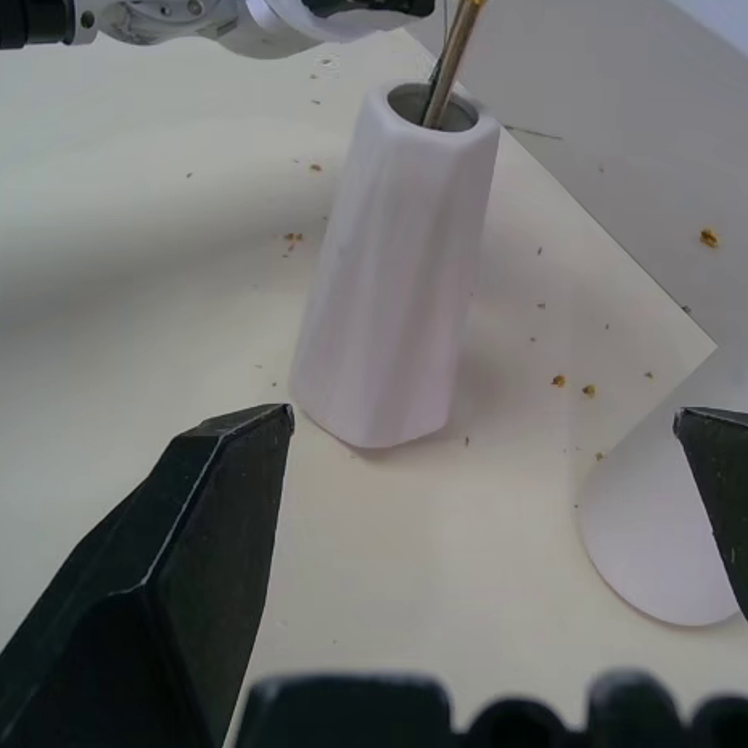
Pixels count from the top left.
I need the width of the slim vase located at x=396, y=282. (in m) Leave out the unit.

0.056

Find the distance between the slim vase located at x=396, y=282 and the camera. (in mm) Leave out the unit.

218

